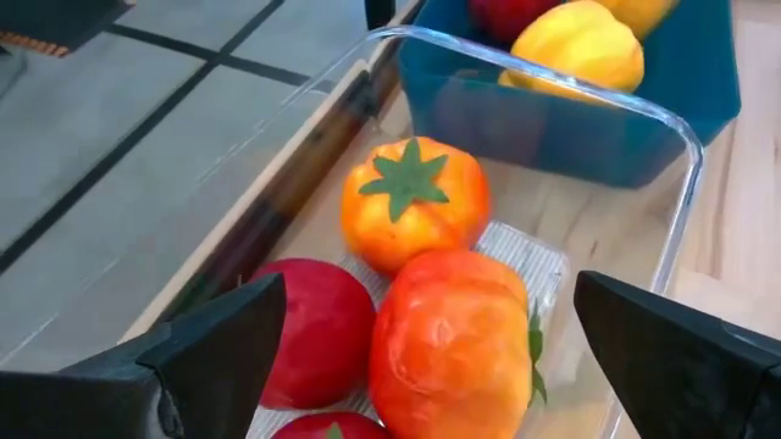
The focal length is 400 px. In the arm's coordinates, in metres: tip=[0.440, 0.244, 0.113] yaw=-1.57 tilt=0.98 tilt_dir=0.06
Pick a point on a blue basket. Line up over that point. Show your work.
Blue basket: at (579, 139)
Spot straight below the gripper: (431, 331)
Offset right in the image ≈ 0.093 m
Offset up in the image ≈ 0.128 m
Image right, in the arm's axes = (cos(yaw), sin(yaw)) = (cos(-1.57), sin(-1.57)) = (0.001, -1.000)
Image up, in the arm's axes = (-sin(yaw), cos(yaw)) = (1.000, 0.001)
Move = offset right × image right + offset up × image up = 0.093 × (0.001, -1.000) + 0.128 × (1.000, 0.001) = (0.128, -0.093) m
Goal = tip + move = (0.440, 0.244) + (0.128, -0.093) = (0.568, 0.151) m
Length of the move = √(0.128² + (-0.093)²) = 0.158 m
Lined up already (within 0.02 m)? 0.158 ≥ 0.02, so no
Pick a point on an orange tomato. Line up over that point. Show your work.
Orange tomato: at (416, 194)
Spot straight below the gripper: (431, 331)
Offset right in the image ≈ -0.004 m
Offset up in the image ≈ 0.071 m
Image right, in the arm's axes = (cos(yaw), sin(yaw)) = (cos(-1.57), sin(-1.57)) = (0.001, -1.000)
Image up, in the arm's axes = (-sin(yaw), cos(yaw)) = (1.000, 0.001)
Move = offset right × image right + offset up × image up = -0.004 × (0.001, -1.000) + 0.071 × (1.000, 0.001) = (0.071, 0.004) m
Goal = tip + move = (0.440, 0.244) + (0.071, 0.004) = (0.511, 0.248) m
Length of the move = √(0.071² + 0.004²) = 0.071 m
Lined up already (within 0.02 m)? 0.071 ≥ 0.02, so no
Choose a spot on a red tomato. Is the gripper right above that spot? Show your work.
Red tomato: at (319, 371)
Spot straight below the gripper: (431, 331)
Offset right in the image ≈ -0.044 m
Offset up in the image ≈ -0.006 m
Image right, in the arm's axes = (cos(yaw), sin(yaw)) = (cos(-1.57), sin(-1.57)) = (0.001, -1.000)
Image up, in the arm's axes = (-sin(yaw), cos(yaw)) = (1.000, 0.001)
Move = offset right × image right + offset up × image up = -0.044 × (0.001, -1.000) + (-0.006) × (1.000, 0.001) = (-0.006, 0.044) m
Goal = tip + move = (0.440, 0.244) + (-0.006, 0.044) = (0.434, 0.288) m
Length of the move = √((-0.006)² + 0.044²) = 0.044 m
Lined up (within 0.02 m)? 0.044 ≥ 0.02, so no
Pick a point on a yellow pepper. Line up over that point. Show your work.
Yellow pepper: at (576, 42)
Spot straight below the gripper: (431, 331)
Offset right in the image ≈ 0.093 m
Offset up in the image ≈ 0.172 m
Image right, in the arm's axes = (cos(yaw), sin(yaw)) = (cos(-1.57), sin(-1.57)) = (0.001, -1.000)
Image up, in the arm's axes = (-sin(yaw), cos(yaw)) = (1.000, 0.001)
Move = offset right × image right + offset up × image up = 0.093 × (0.001, -1.000) + 0.172 × (1.000, 0.001) = (0.172, -0.093) m
Goal = tip + move = (0.440, 0.244) + (0.172, -0.093) = (0.612, 0.151) m
Length of the move = √(0.172² + (-0.093)²) = 0.196 m
Lined up already (within 0.02 m)? 0.196 ≥ 0.02, so no
